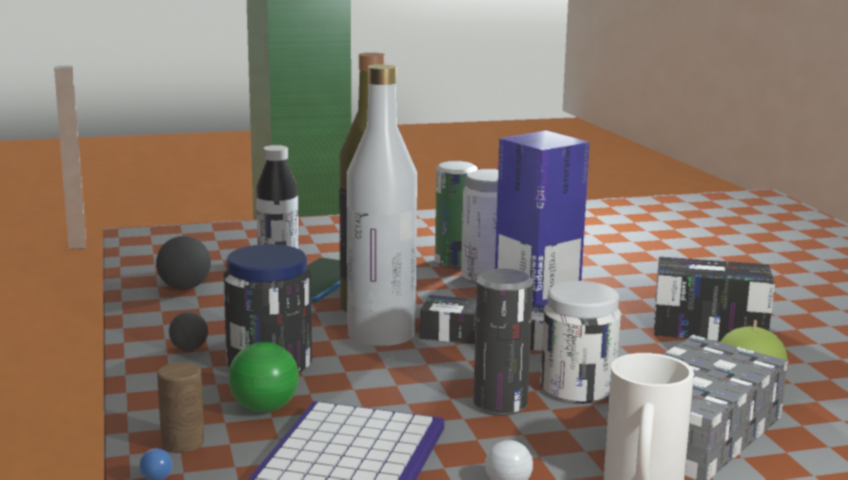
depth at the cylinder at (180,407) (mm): 1014
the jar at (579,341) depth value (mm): 1111
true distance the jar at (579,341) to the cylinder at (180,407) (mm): 379
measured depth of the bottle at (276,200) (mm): 1478
